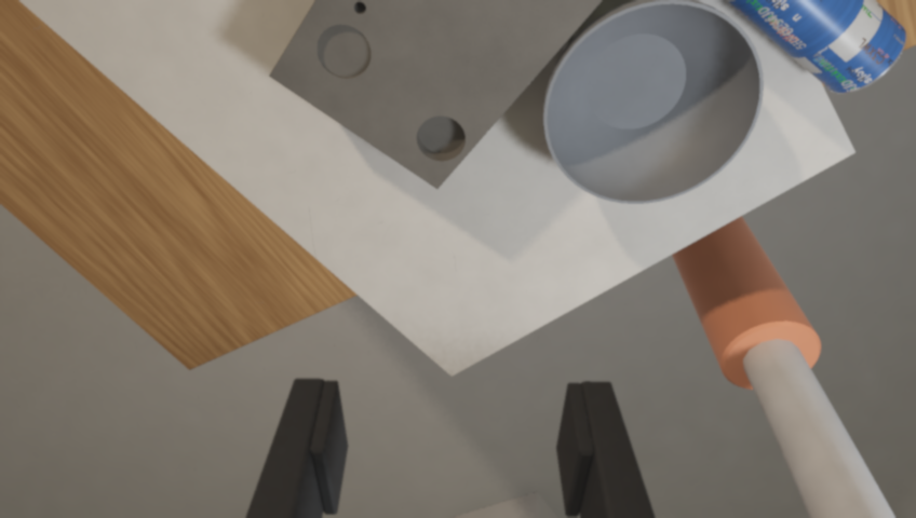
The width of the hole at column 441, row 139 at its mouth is 3.4 cm.
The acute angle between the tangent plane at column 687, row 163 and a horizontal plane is 64 deg.
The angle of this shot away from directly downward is 36 deg.
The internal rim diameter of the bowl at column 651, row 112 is 13.6 cm.
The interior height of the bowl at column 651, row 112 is 5.1 cm.
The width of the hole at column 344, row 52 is 3.4 cm.
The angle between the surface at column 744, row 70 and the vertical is 19 deg.
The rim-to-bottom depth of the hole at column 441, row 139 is 1.2 cm.
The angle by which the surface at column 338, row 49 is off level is 0 deg.
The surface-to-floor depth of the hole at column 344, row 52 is 0.3 cm.
